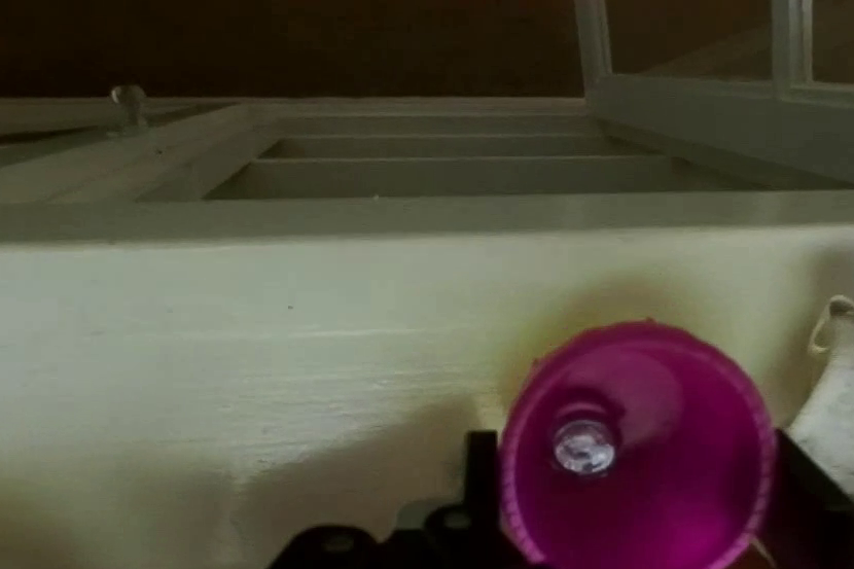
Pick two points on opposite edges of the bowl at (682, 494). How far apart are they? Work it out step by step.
Actual span ~ 5.7 cm
Edges: (516, 397), (757, 531)
Span in the image = sqrt((757 - 516)**2 + (531 - 397)**2) = 276 px
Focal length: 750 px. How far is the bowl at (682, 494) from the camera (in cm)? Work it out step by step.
Distance = focal length * actual span / span in the image = 750 * 5.7 / 276 = 15.5 cm
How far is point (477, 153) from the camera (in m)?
1.091
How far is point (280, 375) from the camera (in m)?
0.228
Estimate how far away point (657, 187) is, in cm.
82.2
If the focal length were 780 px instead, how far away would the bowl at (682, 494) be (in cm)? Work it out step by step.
Distance = focal length * actual span / span in the image = 780 * 5.7 / 276 = 16.1 cm
